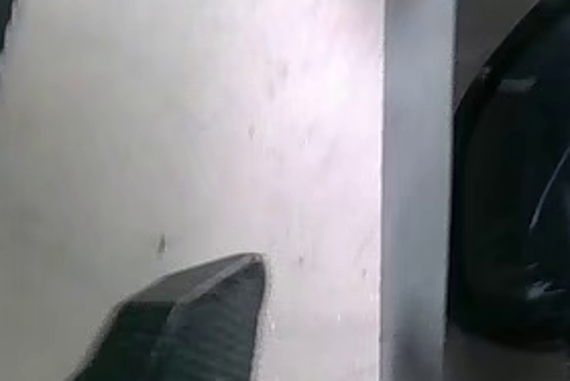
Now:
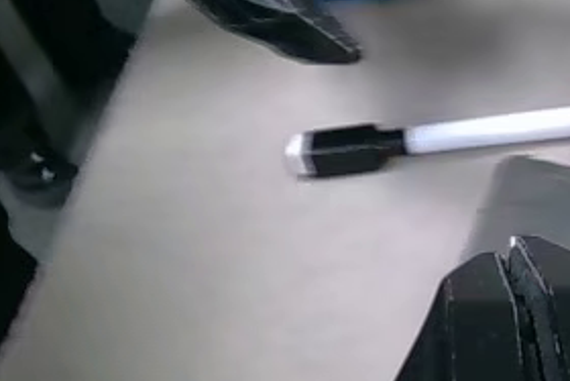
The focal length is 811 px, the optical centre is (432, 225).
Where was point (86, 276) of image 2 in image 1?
[39, 87]
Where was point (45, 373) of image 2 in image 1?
[8, 214]
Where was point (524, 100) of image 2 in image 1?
out of view
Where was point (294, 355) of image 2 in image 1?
[268, 186]
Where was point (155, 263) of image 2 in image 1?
[110, 67]
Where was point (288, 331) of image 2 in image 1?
[260, 153]
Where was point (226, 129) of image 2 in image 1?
out of view
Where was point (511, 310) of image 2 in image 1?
on the gripper
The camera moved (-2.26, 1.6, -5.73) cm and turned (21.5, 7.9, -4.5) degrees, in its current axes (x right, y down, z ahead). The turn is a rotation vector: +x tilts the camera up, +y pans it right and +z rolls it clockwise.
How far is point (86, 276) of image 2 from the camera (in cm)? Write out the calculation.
In image 1: (39, 87)
Lens distortion: small
With the camera's turn undone = (39, 87) rotated by (-21.5, -7.9, 4.5) degrees = (-110, 358)
Disparity in x = -110 - 86 = -196 px
Pixels from centre = -110 - 432 = -542 px
Depth = (focal length * move right - pixels from centre * move ahead) / disparity = (811 * (-2.26) - (-542) * (-5.73)) / (-196) = (-1832.86 - 3105.66) / (-196) = -4938.52 / (-196) = 25.2 cm
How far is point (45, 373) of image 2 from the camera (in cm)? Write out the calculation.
In image 1: (8, 214)
Lens distortion: small
With the camera's turn undone = (8, 214) rotated by (-21.5, -7.9, 4.5) degrees = (-192, 501)
Disparity in x = -192 - 45 = -237 px
Pixels from centre = -192 - 432 = -624 px
Depth = (focal length * move right - pixels from centre * move ahead) / disparity = (811 * (-2.26) - (-624) * (-5.73)) / (-237) = (-1832.86 - 3575.52) / (-237) = -5408.38 / (-237) = 22.8 cm
